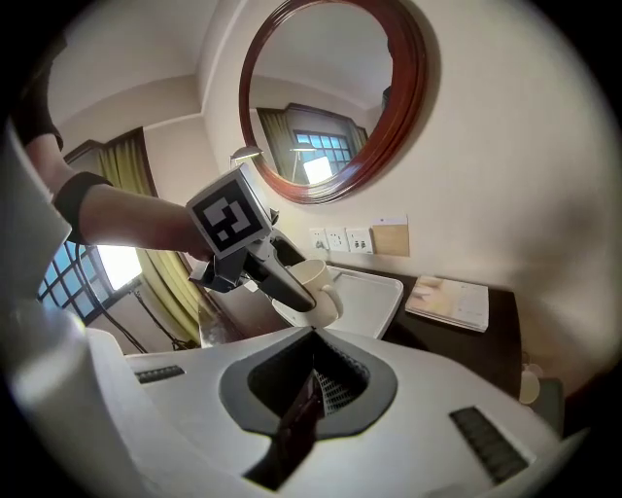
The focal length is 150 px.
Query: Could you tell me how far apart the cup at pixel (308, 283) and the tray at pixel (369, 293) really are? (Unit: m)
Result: 0.234
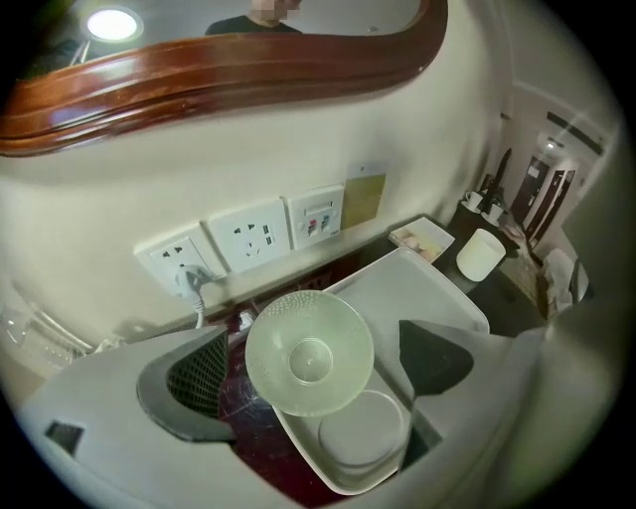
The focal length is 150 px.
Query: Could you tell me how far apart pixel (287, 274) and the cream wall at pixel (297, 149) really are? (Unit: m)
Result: 0.198
